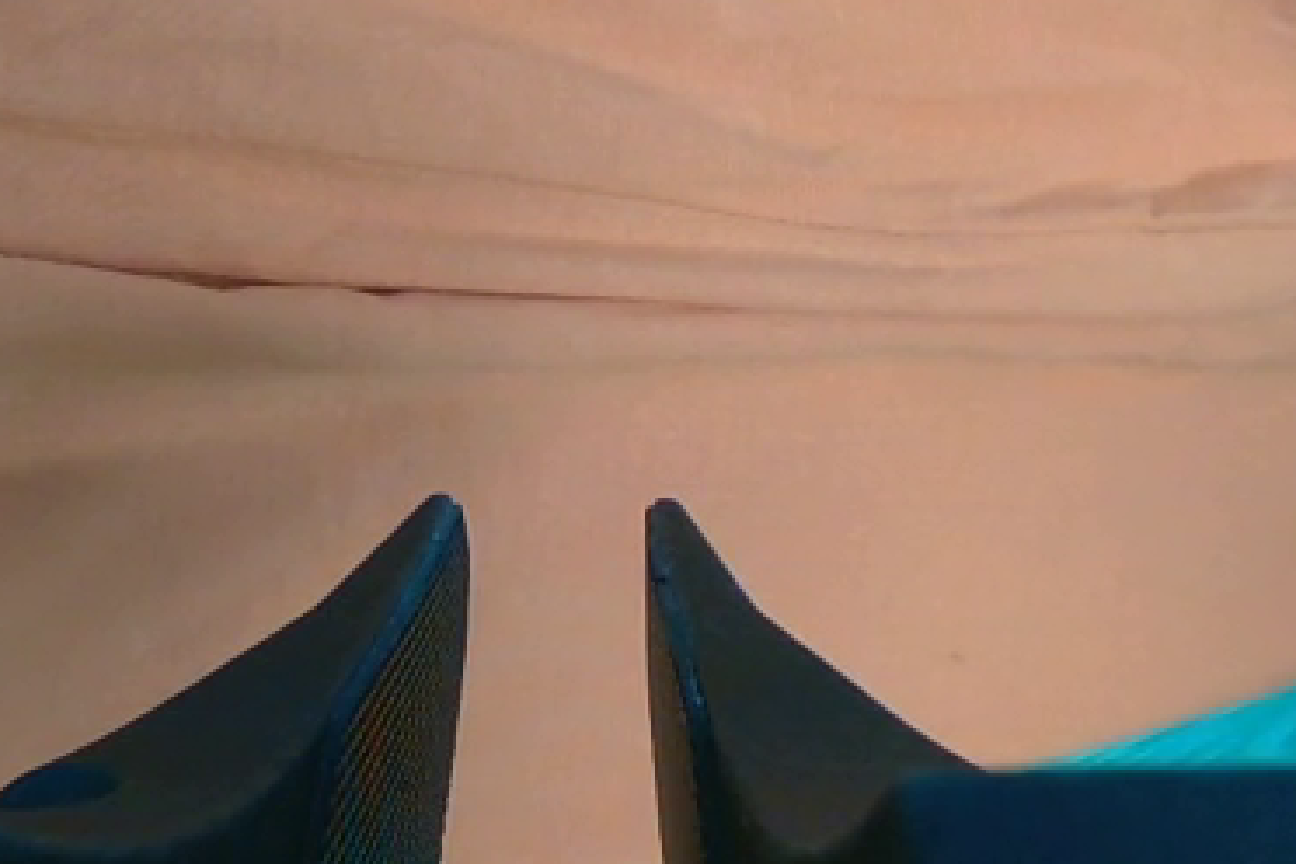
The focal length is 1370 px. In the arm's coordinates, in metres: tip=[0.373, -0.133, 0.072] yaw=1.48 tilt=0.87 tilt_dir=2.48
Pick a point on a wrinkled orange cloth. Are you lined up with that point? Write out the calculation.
Wrinkled orange cloth: pixel (196, 33)
Going straight down, the gripper lands at: (354, 430)
Error right in the image ≈ -0.020 m
Error up in the image ≈ 0.055 m
Image right, in the arm's axes = (cos(yaw), sin(yaw)) = (cos(1.48), sin(1.48)) = (0.091, 0.996)
Image up, in the arm's axes = (-sin(yaw), cos(yaw)) = (-0.996, 0.091)
Move = error right × image right + error up × image up = -0.020 × (0.091, 0.996) + 0.055 × (-0.996, 0.091) = (-0.057, -0.015) m
New position = tip + move = (0.373, -0.133) + (-0.057, -0.015) = (0.316, -0.148) m
Length of the move = √((-0.057)² + (-0.015)²) = 0.059 m
Lined up (within 0.02 m)? 0.059 ≥ 0.02, so no
